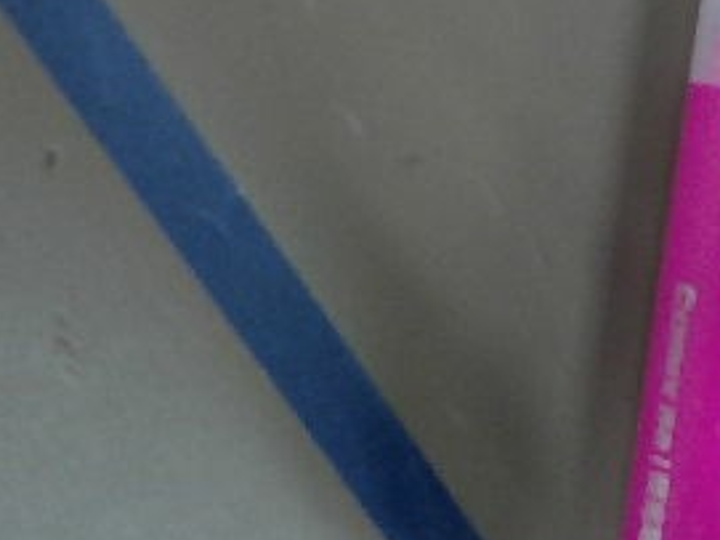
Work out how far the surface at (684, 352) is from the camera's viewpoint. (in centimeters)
14
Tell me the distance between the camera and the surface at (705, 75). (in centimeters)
14
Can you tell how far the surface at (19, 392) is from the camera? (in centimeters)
16
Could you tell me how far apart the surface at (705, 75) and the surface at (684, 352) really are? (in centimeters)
3
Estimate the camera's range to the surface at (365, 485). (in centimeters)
16
